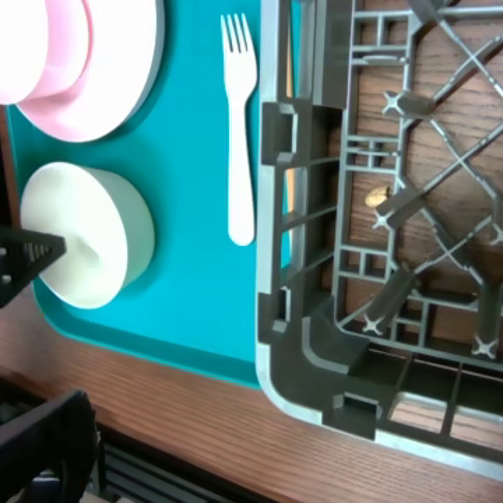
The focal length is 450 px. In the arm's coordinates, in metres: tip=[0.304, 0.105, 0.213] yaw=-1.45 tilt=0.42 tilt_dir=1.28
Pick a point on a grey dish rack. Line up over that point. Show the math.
Grey dish rack: at (355, 361)
Where the gripper would land: (437, 228)
Error right in the picture ≈ -0.041 m
Error up in the picture ≈ -0.084 m
Picture right, in the arm's axes = (cos(yaw), sin(yaw)) = (cos(-1.45), sin(-1.45)) = (0.121, -0.993)
Picture up, in the arm's axes = (-sin(yaw), cos(yaw)) = (0.993, 0.121)
Move = error right × picture right + error up × picture up = -0.041 × (0.121, -0.993) + (-0.084) × (0.993, 0.121) = (-0.088, 0.031) m
Target = tip + move = (0.304, 0.105) + (-0.088, 0.031) = (0.216, 0.136) m
Distance to move = √((-0.088)² + 0.031²) = 0.093 m
Already lined up (within 0.02 m)? 0.093 ≥ 0.02, so no
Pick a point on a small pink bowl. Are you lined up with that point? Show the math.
Small pink bowl: at (20, 39)
Where the gripper would land: (437, 228)
Error right in the picture ≈ -0.311 m
Error up in the picture ≈ 0.122 m
Picture right, in the arm's axes = (cos(yaw), sin(yaw)) = (cos(-1.45), sin(-1.45)) = (0.121, -0.993)
Picture up, in the arm's axes = (-sin(yaw), cos(yaw)) = (0.993, 0.121)
Move = error right × picture right + error up × picture up = -0.311 × (0.121, -0.993) + 0.122 × (0.993, 0.121) = (0.084, 0.324) m
Target = tip + move = (0.304, 0.105) + (0.084, 0.324) = (0.388, 0.429) m
Distance to move = √(0.084² + 0.324²) = 0.335 m
Lined up (within 0.02 m)? 0.335 ≥ 0.02, so no
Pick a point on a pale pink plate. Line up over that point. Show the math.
Pale pink plate: at (78, 113)
Where the gripper would land: (437, 228)
Error right in the picture ≈ -0.303 m
Error up in the picture ≈ 0.070 m
Picture right, in the arm's axes = (cos(yaw), sin(yaw)) = (cos(-1.45), sin(-1.45)) = (0.121, -0.993)
Picture up, in the arm's axes = (-sin(yaw), cos(yaw)) = (0.993, 0.121)
Move = error right × picture right + error up × picture up = -0.303 × (0.121, -0.993) + 0.070 × (0.993, 0.121) = (0.033, 0.309) m
Target = tip + move = (0.304, 0.105) + (0.033, 0.309) = (0.337, 0.414) m
Distance to move = √(0.033² + 0.309²) = 0.311 m
Already lined up (within 0.02 m)? 0.311 ≥ 0.02, so no
